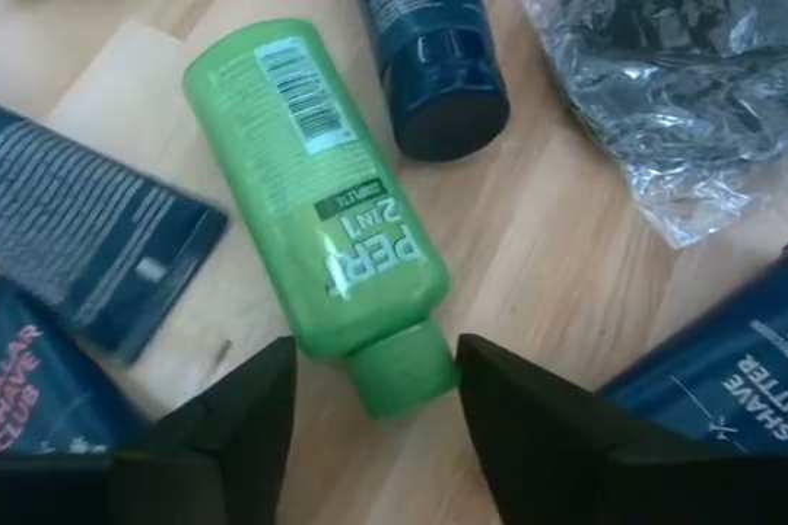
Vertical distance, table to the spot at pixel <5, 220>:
15mm
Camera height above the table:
120mm
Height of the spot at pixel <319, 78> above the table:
27mm
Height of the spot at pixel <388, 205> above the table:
25mm
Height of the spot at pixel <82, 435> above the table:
18mm
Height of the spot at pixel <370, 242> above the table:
26mm
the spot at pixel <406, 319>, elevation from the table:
23mm
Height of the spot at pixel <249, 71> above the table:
27mm
